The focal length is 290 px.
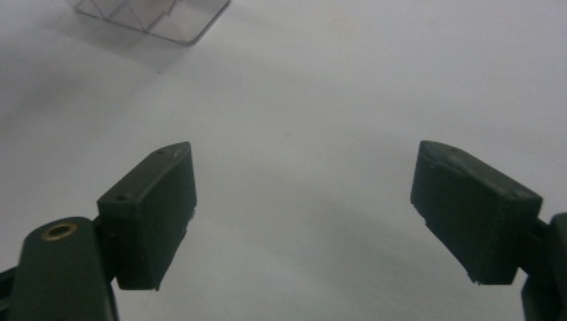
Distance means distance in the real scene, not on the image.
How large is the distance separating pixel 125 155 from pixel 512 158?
20.8 centimetres

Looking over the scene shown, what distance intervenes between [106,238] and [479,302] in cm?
13.7

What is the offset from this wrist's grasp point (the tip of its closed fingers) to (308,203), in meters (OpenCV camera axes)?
(0.004, 0.015, 0.031)

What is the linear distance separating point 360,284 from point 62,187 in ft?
0.542

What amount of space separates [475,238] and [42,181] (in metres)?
0.207

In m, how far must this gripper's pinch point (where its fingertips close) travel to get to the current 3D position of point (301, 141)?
0.052

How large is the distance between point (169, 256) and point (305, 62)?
0.490 ft

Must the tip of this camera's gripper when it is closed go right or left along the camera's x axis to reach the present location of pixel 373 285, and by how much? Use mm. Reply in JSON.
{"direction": "right", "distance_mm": 30}

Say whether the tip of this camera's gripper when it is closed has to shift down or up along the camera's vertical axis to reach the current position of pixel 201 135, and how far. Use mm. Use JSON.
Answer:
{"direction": "up", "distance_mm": 21}

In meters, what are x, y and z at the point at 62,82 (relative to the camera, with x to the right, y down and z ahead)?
(-0.155, -0.055, 0.202)

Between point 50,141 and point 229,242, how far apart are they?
0.135 metres

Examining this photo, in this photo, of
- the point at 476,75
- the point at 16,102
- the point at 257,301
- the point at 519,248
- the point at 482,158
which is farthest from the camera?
the point at 16,102

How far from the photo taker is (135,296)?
13.0 cm

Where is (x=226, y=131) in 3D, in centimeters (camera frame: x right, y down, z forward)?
(-3.3, -1.7, 16.9)

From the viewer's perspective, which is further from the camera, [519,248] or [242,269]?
[242,269]

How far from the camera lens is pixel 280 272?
13.0 centimetres

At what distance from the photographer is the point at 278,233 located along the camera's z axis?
138mm

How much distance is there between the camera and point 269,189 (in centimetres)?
14.9

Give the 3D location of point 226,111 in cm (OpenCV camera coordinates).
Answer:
(-3.4, -2.9, 17.6)

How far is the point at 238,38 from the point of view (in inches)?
8.13

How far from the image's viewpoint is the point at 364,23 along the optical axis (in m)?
0.202

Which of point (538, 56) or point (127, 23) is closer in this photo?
point (538, 56)

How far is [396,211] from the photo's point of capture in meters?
0.138

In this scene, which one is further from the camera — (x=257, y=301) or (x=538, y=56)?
(x=538, y=56)

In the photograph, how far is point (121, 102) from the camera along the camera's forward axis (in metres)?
0.188

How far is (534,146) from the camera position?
147 mm

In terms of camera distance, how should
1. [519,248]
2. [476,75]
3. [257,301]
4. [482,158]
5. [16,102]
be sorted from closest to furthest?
[519,248], [257,301], [482,158], [476,75], [16,102]
